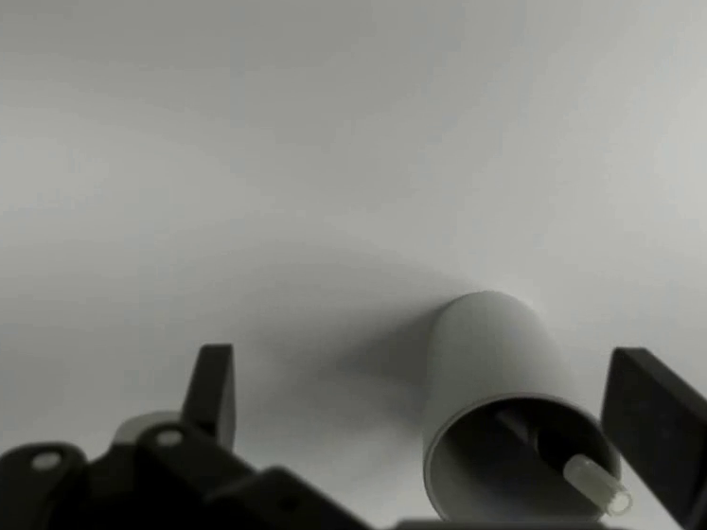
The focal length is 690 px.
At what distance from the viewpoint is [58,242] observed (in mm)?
432

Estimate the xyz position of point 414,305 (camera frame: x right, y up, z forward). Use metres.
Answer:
(0.037, -0.025, 0.437)

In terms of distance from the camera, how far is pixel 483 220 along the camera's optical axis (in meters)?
0.41

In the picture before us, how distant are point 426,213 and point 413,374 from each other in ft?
0.36

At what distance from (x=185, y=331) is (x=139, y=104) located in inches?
5.84

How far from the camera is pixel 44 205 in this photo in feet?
1.39

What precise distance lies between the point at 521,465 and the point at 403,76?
220mm

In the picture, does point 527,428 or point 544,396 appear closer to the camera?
point 544,396

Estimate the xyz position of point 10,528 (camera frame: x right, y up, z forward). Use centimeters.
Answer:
(-4.6, -3.5, 8.8)

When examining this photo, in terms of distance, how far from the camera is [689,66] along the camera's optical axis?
0.38 m

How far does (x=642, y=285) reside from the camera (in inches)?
16.71

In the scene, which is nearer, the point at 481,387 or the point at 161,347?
the point at 481,387

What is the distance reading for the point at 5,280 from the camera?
1.455ft

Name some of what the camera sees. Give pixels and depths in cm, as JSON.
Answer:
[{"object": "leaning marker", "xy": [593, 484], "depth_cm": 32.0}]

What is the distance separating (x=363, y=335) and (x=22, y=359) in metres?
0.24

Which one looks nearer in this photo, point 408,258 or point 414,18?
point 414,18

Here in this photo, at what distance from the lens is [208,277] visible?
0.44 m

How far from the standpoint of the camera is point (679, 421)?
135 mm
